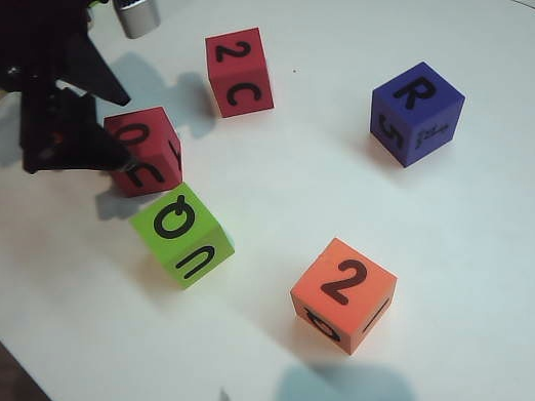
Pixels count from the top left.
Ranking the orange block located at (342,294) and the red cube located at (238,74) by depth, the farther comes out as the red cube.
The segment joining the lime-green block located at (176,226) and the orange block located at (342,294) has a length of 0.13 m.
The width across the lime-green block located at (176,226) works out to 0.05 m.
